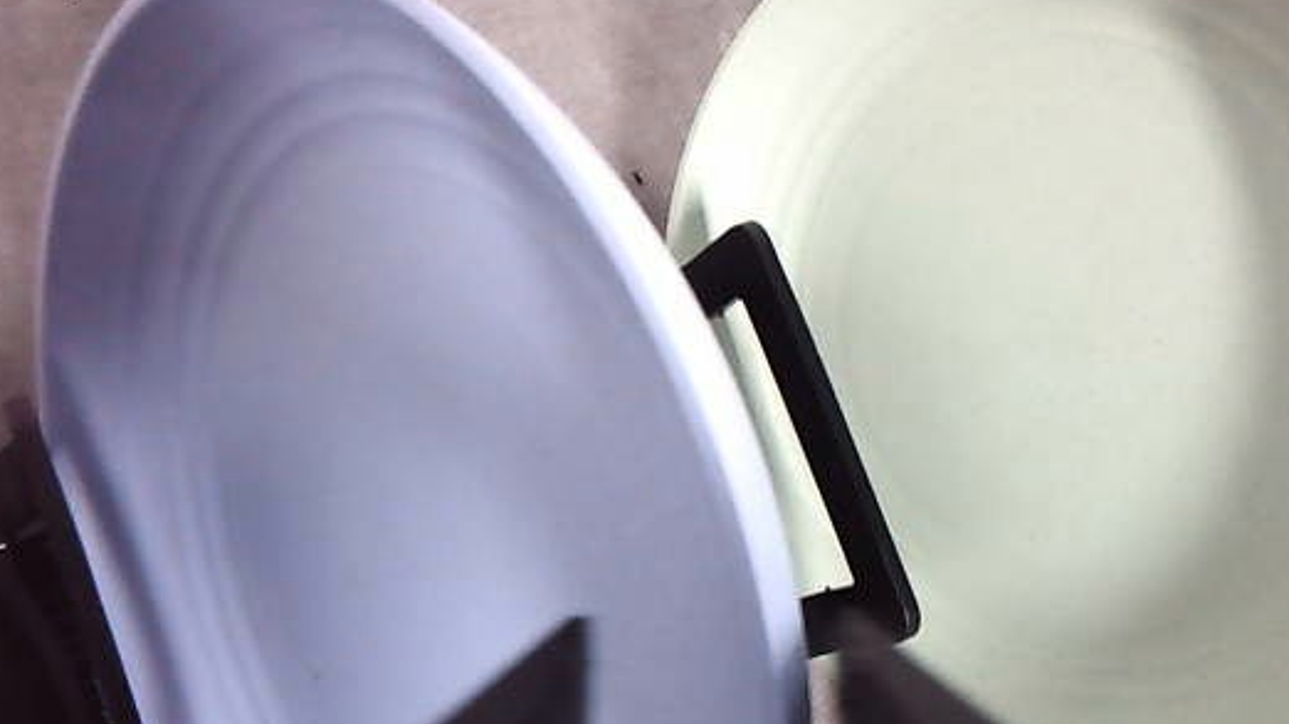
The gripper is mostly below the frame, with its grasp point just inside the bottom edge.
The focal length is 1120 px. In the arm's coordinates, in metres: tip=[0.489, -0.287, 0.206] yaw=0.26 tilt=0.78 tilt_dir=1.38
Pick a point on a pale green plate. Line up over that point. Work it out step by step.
Pale green plate: at (1107, 174)
Spot straight below the gripper: (721, 694)
Error right in the image ≈ 0.108 m
Error up in the image ≈ 0.114 m
Image right, in the arm's axes = (cos(yaw), sin(yaw)) = (cos(0.26), sin(0.26)) = (0.966, 0.257)
Image up, in the arm's axes = (-sin(yaw), cos(yaw)) = (-0.257, 0.966)
Move = error right × image right + error up × image up = 0.108 × (0.966, 0.257) + 0.114 × (-0.257, 0.966) = (0.075, 0.138) m
New position = tip + move = (0.489, -0.287) + (0.075, 0.138) = (0.564, -0.149) m
Distance to move = √(0.075² + 0.138²) = 0.157 m
Lined up before moving (within 0.02 m)? 0.157 ≥ 0.02, so no
